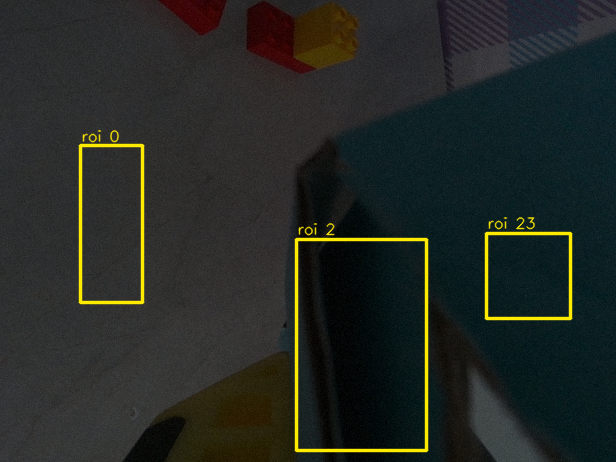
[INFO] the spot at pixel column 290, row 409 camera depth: 6 cm.
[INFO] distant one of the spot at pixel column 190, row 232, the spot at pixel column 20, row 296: The spot at pixel column 190, row 232.
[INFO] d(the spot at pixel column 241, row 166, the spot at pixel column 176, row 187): 6 cm.
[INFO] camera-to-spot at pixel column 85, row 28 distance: 20 cm.
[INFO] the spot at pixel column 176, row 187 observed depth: 25 cm.
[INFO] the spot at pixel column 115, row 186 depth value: 22 cm.
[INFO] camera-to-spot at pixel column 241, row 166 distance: 29 cm.
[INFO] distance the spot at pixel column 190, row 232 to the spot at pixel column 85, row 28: 13 cm.
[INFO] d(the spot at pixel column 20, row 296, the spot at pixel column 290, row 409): 19 cm.
